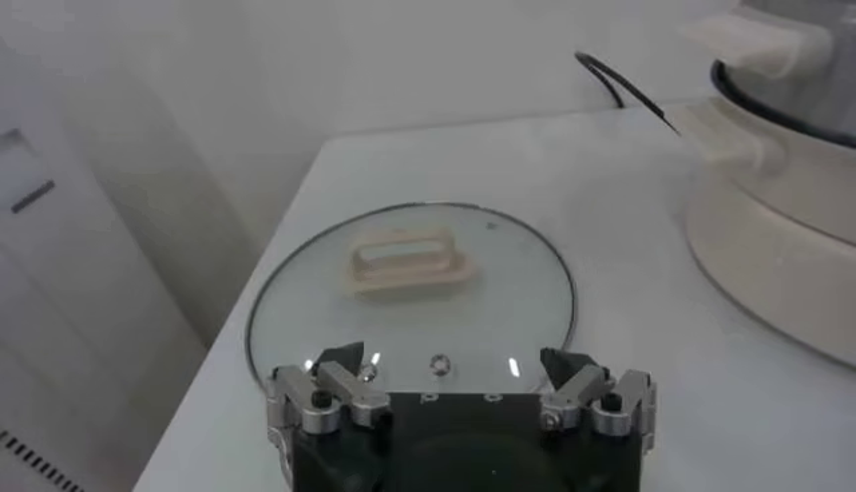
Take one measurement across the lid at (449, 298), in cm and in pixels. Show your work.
True span ≈ 28.1 cm
Opposite edges: (258, 298), (574, 298)
Span in the image = 574 − 258 = 316 px
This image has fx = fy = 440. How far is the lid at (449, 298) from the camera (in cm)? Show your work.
Distance = focal length × true span / span in the image = 440 × 28.1 / 316 = 39.1 cm
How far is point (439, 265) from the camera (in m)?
0.36
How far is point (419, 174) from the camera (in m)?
0.57
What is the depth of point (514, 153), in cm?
58.6
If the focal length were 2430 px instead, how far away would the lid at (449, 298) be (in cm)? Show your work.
Distance = focal length × true span / span in the image = 2430 × 28.1 / 316 = 216.1 cm
